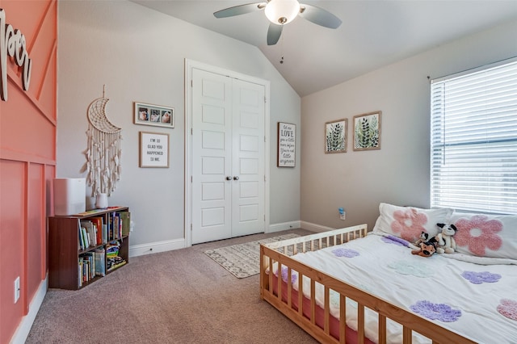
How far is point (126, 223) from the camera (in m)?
2.564
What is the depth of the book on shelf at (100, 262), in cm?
227.7
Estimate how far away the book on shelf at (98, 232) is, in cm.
227.1
